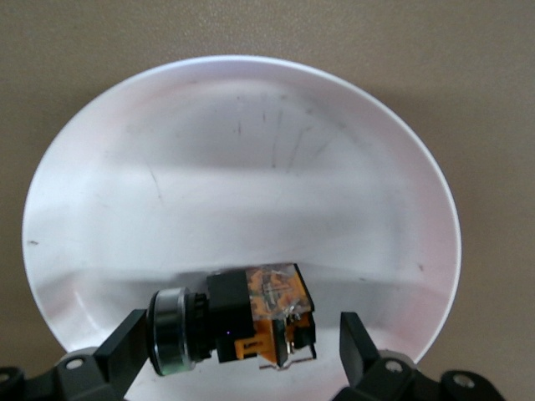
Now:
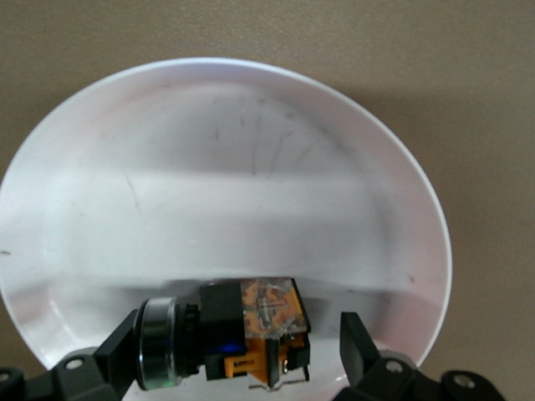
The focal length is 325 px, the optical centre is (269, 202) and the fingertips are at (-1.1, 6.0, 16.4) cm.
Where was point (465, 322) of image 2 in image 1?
[470, 310]
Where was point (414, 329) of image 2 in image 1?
[421, 316]
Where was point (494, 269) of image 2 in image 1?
[498, 258]
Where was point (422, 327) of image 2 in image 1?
[429, 315]
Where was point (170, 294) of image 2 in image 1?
[181, 284]
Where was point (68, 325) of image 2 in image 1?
[91, 315]
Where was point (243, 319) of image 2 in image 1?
[249, 303]
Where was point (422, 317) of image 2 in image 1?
[430, 305]
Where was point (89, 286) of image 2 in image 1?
[110, 275]
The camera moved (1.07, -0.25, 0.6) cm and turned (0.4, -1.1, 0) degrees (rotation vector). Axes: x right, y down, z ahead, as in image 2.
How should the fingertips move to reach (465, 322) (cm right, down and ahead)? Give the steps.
Match in image 1: (470, 310)
Lens distortion: small, but there's too little parallax to triangulate reliably
Estimated depth ≈ 15.7 cm
Right of the camera ≈ 9.6 cm
Down from the camera ≈ 5.9 cm
From the fingertips = (right, down, depth) - fingertips = (9.6, 5.9, 15.7) - (-1.1, 6.0, 16.4) = (10.7, -0.1, -0.7) cm
Would closing now pinch that exact spot? no
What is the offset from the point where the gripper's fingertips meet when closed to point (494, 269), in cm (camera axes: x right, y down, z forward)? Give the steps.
Match in image 1: (498, 258)
Lens distortion: small
Corrected for the turn = (498, 258) rotated by (-0.4, 1.1, 0) degrees = (508, 261)
Shift in x = 508 - 494 = 14 px
Pixels from centre = 508 - 269 = 239 px
Depth = (focal length · move right - pixels from centre · move ahead) / shift = (325 · 1.07 - 239 · 0.6) / 14 = (347.75 - 143.4) / 14 = 204.35 / 14 = 14.6 cm
Right of the camera = (x - centre x) · depth / focal length = (494 - 269) · 14.6 / 325 = 10.1 cm
Down from the camera = (y - centre y) · depth / focal length = (269 - 202) · 14.6 / 325 = 3.0 cm
From the fingertips = (right, down, depth) - fingertips = (10.1, 3.0, 14.6) - (-1.1, 6.0, 16.4) = (11.2, -3.0, -1.8) cm
Would closing now pinch that exact spot? no
